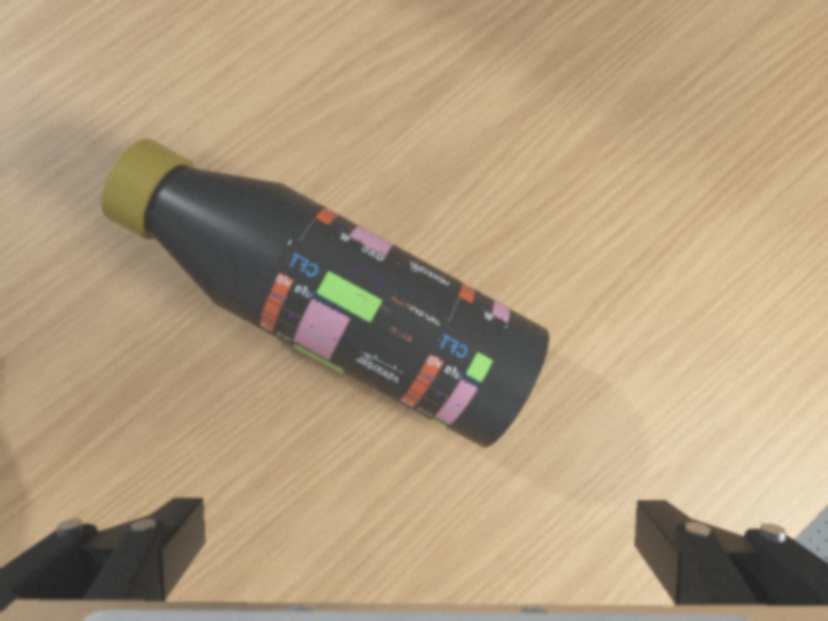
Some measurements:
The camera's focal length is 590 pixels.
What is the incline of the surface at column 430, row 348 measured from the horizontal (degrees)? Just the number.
9
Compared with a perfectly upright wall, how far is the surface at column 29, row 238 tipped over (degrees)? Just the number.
90
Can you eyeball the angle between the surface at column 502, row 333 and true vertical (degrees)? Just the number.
61
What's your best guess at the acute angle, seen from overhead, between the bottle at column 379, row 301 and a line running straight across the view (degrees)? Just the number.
28
